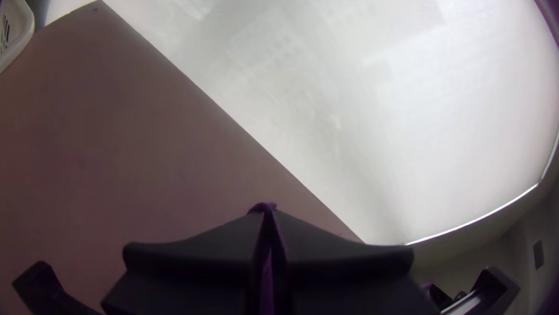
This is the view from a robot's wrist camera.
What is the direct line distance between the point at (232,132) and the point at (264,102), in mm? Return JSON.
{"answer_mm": 153}
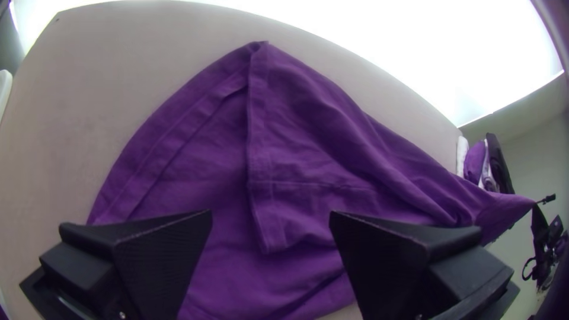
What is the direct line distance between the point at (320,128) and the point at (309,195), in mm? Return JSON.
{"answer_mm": 65}
